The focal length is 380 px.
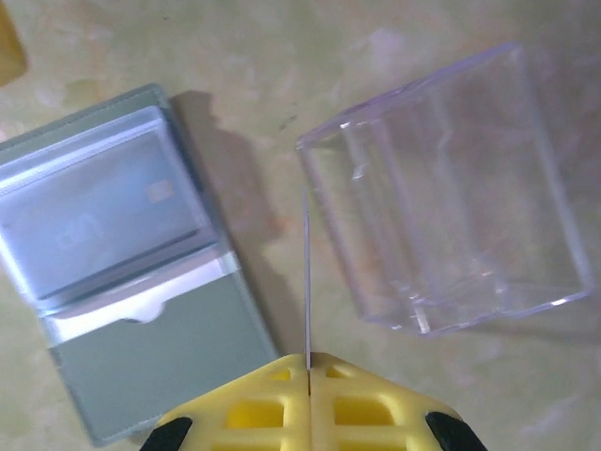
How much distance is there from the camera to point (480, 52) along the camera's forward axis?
202mm

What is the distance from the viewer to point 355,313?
208 millimetres

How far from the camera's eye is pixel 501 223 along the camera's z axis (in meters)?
0.210

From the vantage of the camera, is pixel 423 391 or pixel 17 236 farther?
pixel 423 391

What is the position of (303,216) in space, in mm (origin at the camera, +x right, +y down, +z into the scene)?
(2, -5, 202)

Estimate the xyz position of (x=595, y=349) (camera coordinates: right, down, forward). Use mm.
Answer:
(172, 72, 219)

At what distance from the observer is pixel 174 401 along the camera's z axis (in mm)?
196

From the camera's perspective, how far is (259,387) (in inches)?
2.88

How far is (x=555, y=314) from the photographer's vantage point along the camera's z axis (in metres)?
0.216

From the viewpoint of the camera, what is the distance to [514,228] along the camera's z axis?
0.691 ft

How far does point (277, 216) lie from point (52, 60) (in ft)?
0.445

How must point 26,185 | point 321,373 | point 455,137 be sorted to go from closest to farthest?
1. point 321,373
2. point 26,185
3. point 455,137

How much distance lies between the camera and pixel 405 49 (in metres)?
0.199

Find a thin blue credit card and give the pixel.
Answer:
(306, 281)

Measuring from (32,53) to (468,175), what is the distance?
0.232m

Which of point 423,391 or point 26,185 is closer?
point 26,185

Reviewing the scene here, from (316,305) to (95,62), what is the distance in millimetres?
168

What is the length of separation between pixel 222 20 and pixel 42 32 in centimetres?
8.8
